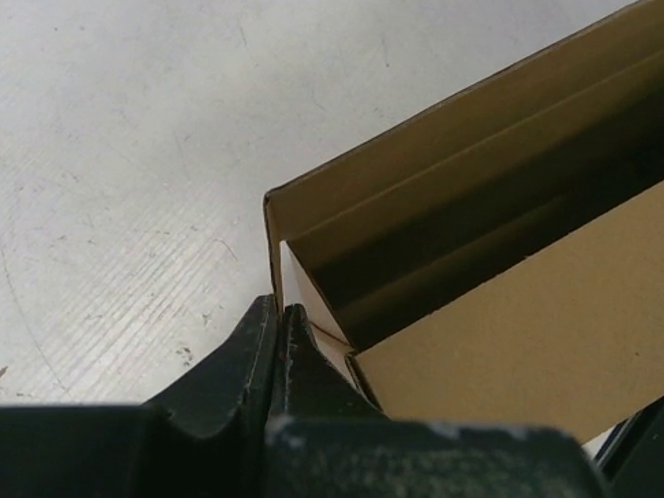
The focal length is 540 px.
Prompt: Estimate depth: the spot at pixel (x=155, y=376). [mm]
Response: In this image, the depth of the spot at pixel (x=155, y=376) is roughly 330 mm.

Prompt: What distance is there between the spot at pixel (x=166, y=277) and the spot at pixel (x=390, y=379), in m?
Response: A string stretched from the spot at pixel (x=166, y=277) to the spot at pixel (x=390, y=379) would measure 0.205 m.

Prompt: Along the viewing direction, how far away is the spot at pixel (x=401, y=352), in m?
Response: The camera is separated from the spot at pixel (x=401, y=352) by 0.177 m.

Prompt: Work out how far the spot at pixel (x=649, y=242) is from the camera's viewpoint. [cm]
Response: The distance between the lens and the spot at pixel (x=649, y=242) is 18.4 cm.

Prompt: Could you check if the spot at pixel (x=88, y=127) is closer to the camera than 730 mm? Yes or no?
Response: yes

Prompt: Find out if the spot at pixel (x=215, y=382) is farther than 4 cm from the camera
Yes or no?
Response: yes

